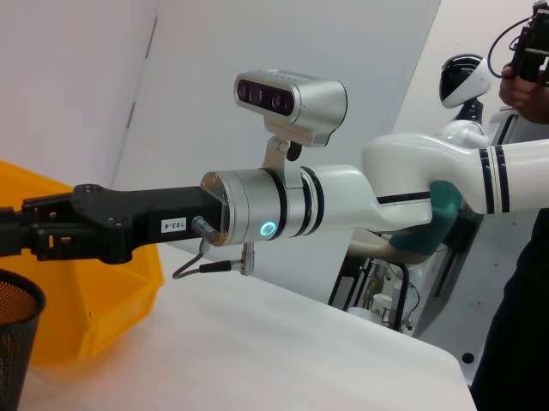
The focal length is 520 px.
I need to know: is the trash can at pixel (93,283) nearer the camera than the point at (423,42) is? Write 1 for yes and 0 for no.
1
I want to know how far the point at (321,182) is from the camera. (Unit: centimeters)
43.2 cm
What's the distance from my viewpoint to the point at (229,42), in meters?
0.789 m
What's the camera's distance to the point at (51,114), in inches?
25.1 in
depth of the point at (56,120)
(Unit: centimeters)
65.4 cm
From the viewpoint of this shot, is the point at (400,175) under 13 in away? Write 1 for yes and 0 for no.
0
